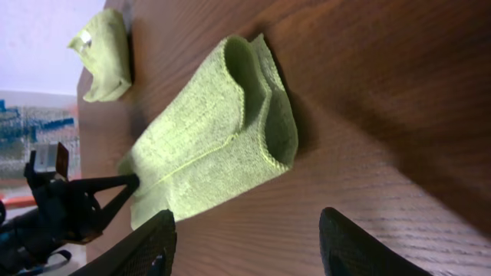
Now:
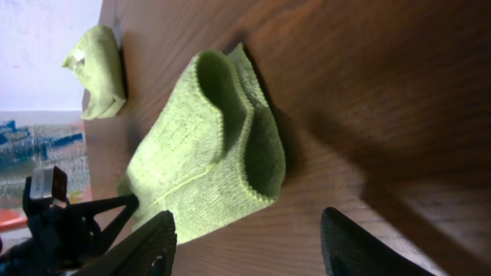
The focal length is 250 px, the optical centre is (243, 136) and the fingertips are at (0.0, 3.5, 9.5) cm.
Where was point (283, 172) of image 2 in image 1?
[296, 146]
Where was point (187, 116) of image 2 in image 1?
[209, 94]
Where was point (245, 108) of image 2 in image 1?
[264, 90]
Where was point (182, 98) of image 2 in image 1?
[208, 77]
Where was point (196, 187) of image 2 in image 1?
[212, 160]
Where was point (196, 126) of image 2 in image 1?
[215, 104]
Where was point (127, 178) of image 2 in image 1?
[131, 158]
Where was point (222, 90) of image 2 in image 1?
[242, 74]
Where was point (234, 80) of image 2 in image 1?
[255, 65]
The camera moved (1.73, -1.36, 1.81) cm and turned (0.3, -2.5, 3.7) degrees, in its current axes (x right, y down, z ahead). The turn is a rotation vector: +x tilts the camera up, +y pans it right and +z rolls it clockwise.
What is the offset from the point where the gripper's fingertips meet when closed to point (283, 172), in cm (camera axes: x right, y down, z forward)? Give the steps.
Same point in image 1: (296, 146)
Lens distortion: small
Corrected for the turn = (296, 146) rotated by (-0.3, 2.5, -3.7) degrees = (308, 144)
Parallax in y = 144 − 172 = -28 px
Pixels from centre = 144 − 136 = 8 px
Depth = (focal length × move down − pixels from centre × move ahead) ÷ parallax = (250 × (-1.36) − 8 × 1.81) ÷ (-28) = (-340 − 14.48) ÷ (-28) = -354.48 ÷ (-28) = 12.7 cm
Right of the camera = (x − centre x) × depth ÷ focal length = (283 − 243) × 12.7 ÷ 250 = 2.0 cm
Down from the camera = (y − centre y) × depth ÷ focal length = (172 − 136) × 12.7 ÷ 250 = 1.8 cm
From the fingertips = (right, down, depth) − fingertips = (2.0, 1.8, 12.7) − (0.0, 3.5, 9.5) = (2.0, -1.7, 3.2) cm
Would the fingertips close on that exact spot? no
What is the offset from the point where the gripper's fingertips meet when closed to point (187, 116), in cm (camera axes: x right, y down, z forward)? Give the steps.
Same point in image 1: (209, 94)
Lens distortion: small
Corrected for the turn = (209, 94) rotated by (-0.3, 2.5, -3.7) degrees = (217, 97)
Parallax in x = 217 − 187 = 30 px
Pixels from centre = 217 − 243 = -26 px
Depth = (focal length × move right − pixels from centre × move ahead) ÷ parallax = (250 × 1.73 − (-26) × 1.81) ÷ 30 = (432.5 − (-47.06)) ÷ 30 = 479.56 ÷ 30 = 16.0 cm
Right of the camera = (x − centre x) × depth ÷ focal length = (187 − 243) × 16.0 ÷ 250 = -3.6 cm
Down from the camera = (y − centre y) × depth ÷ focal length = (116 − 136) × 16.0 ÷ 250 = -1.3 cm
From the fingertips = (right, down, depth) − fingertips = (-3.6, -1.3, 16.0) − (0.0, 3.5, 9.5) = (-3.6, -4.8, 6.5) cm
Would the fingertips close on that exact spot? no
